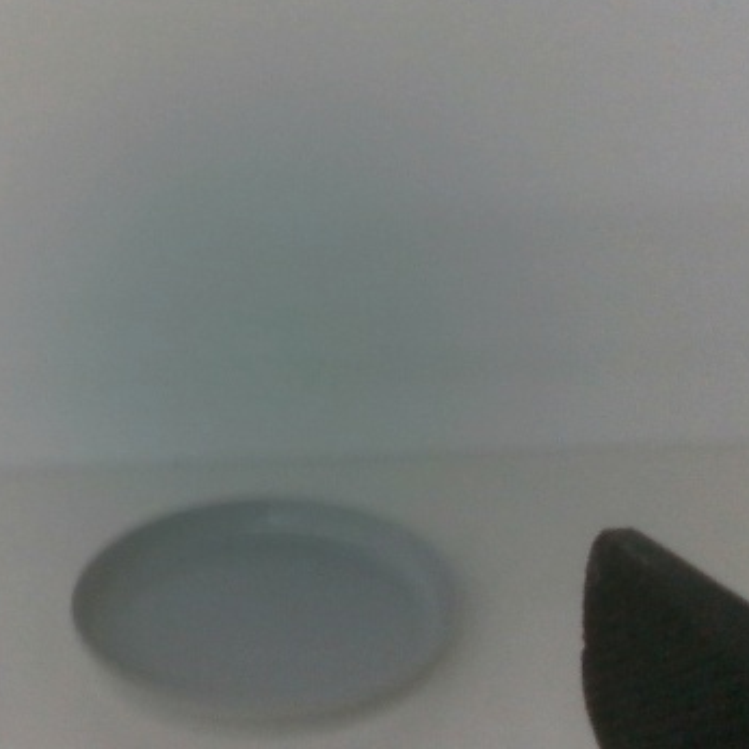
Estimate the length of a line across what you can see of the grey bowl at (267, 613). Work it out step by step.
Actual span ≈ 18.7 cm
Opposite edges: (72, 611), (460, 611)
Span in pixels = 460 - 72 = 388 px
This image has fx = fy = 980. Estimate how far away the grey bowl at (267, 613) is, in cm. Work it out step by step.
Depth = focal length * actual span / span in pixels = 980 * 18.7 / 388 = 47.2 cm
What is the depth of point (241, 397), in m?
0.641
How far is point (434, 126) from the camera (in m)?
0.586
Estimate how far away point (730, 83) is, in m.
0.585
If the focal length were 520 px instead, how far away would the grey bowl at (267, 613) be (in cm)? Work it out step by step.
Depth = focal length * actual span / span in pixels = 520 * 18.7 / 388 = 25.1 cm
